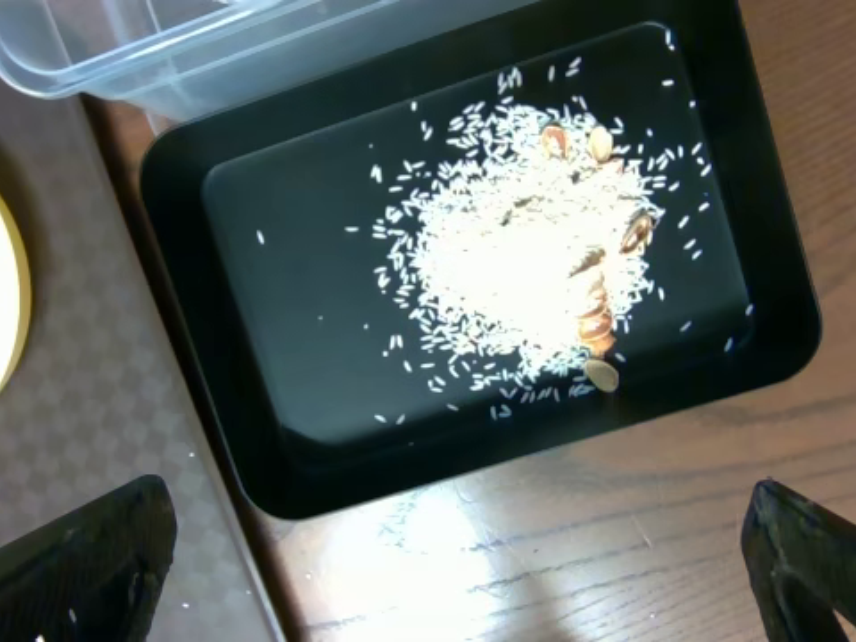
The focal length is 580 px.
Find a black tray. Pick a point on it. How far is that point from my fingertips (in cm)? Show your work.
Where the fingertips would meet: at (449, 530), depth ≈ 9.5 cm
Black tray: at (255, 170), depth ≈ 29.4 cm
Forward = object depth − fingertip depth = 29.4 − 9.5 = 19.9 cm
Right of the fingertips ≈ -9.9 cm
Down from the fingertips ≈ -11.0 cm
Distance = √(forward² + right² + down²) = √(19.9² + (-9.9)² + (-11.0)²) = 24.8 cm
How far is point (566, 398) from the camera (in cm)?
29.8
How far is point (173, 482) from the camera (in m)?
0.310
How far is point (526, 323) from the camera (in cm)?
29.4
